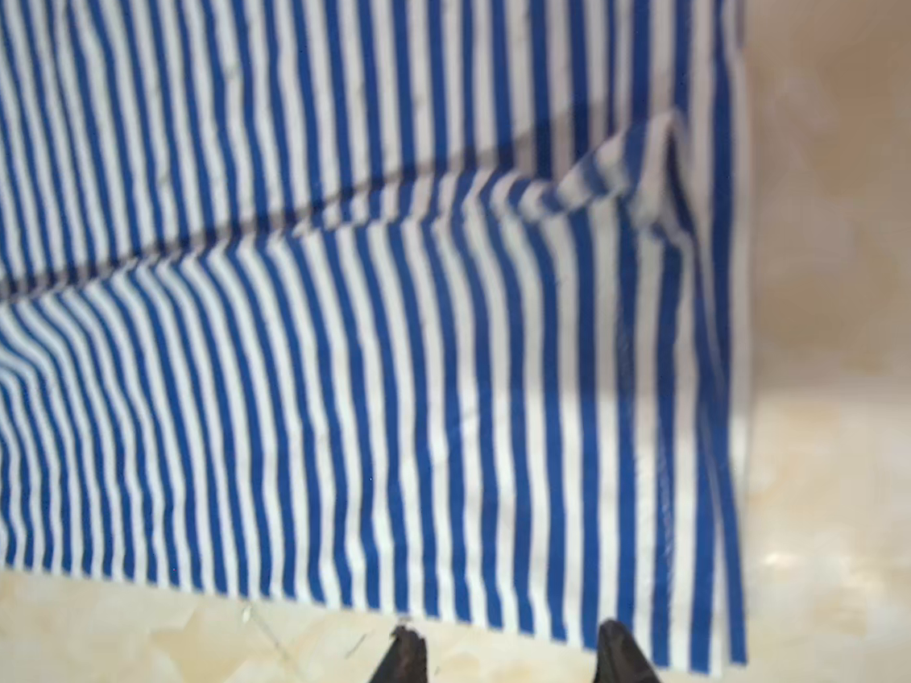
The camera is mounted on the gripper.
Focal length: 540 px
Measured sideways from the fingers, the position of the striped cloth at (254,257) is 2.8 inches left.
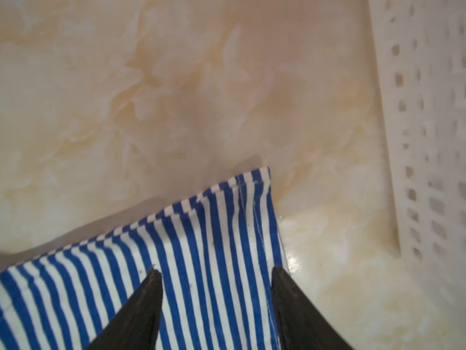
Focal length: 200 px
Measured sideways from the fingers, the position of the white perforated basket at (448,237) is 3.9 inches right.
